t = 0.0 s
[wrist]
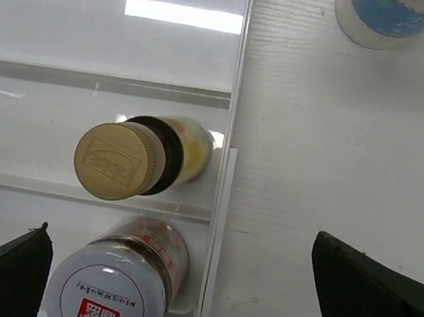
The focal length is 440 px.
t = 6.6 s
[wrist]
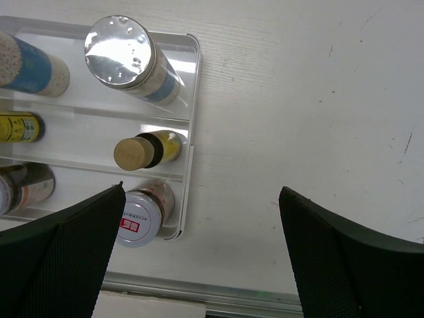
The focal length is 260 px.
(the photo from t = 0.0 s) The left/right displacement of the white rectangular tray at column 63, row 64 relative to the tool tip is 8.9 centimetres left.
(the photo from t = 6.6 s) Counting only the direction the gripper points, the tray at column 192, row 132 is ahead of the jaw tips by 17.3 centimetres.
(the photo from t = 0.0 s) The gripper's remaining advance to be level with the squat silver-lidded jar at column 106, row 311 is 1.2 centimetres.
